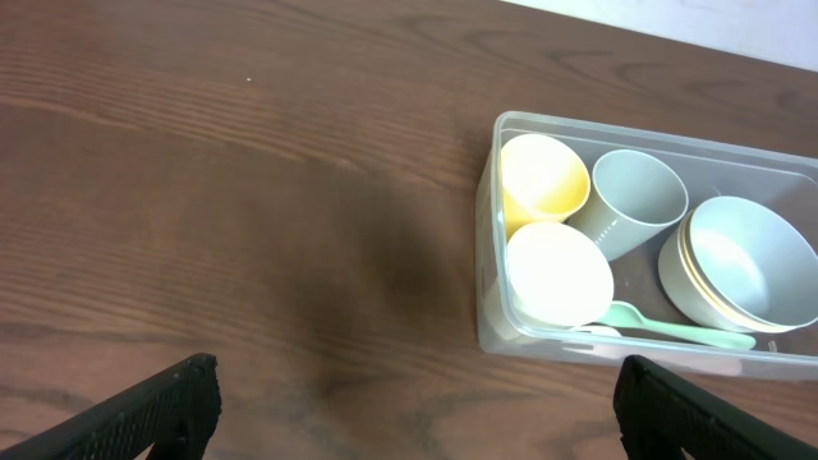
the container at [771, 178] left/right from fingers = Right 325 millimetres.
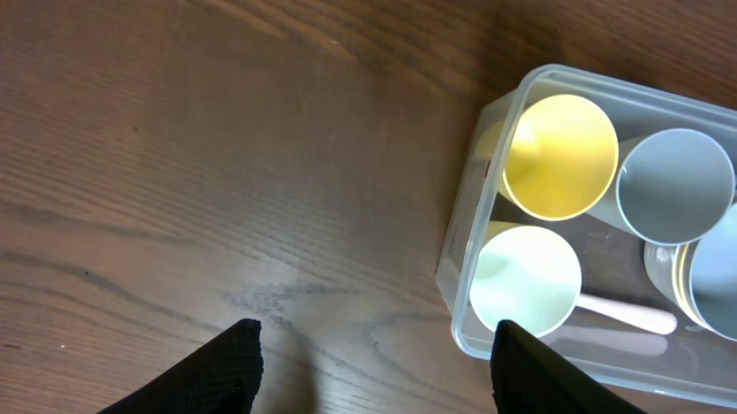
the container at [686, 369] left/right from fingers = Right 263 millimetres.
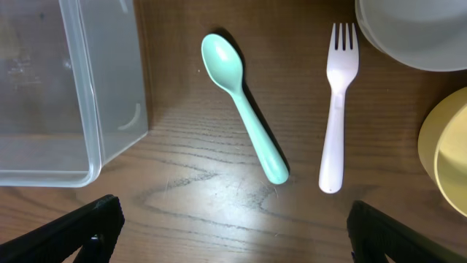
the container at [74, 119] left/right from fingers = Left 181 millimetres.
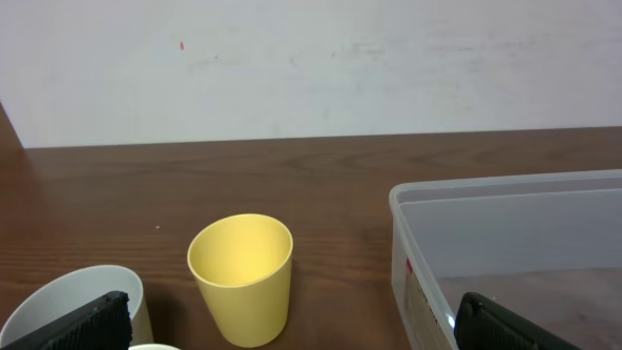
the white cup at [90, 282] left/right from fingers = Left 147 millimetres.
